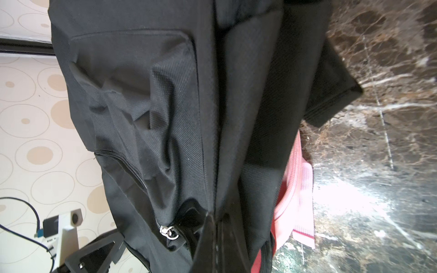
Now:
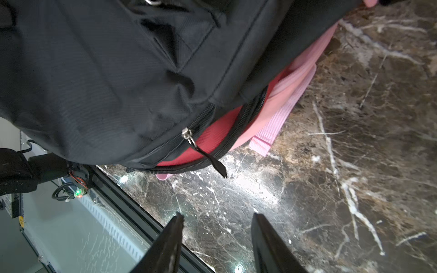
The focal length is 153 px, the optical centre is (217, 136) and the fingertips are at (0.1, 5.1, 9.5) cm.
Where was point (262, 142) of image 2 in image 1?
[304, 235]
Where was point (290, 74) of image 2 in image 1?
[285, 192]
